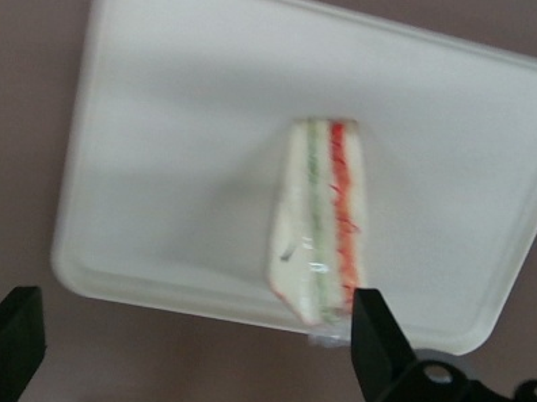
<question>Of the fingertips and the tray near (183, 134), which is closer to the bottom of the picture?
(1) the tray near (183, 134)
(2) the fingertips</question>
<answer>2</answer>
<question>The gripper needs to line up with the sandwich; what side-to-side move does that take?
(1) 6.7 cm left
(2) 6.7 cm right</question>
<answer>2</answer>
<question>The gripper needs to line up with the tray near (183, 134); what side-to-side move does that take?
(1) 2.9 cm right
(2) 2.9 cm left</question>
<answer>2</answer>
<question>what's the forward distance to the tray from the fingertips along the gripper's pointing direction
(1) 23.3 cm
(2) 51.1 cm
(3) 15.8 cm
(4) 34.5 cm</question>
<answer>1</answer>
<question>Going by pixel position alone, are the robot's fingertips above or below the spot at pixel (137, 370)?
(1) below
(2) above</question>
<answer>2</answer>
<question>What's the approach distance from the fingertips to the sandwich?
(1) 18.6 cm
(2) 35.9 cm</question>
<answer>1</answer>
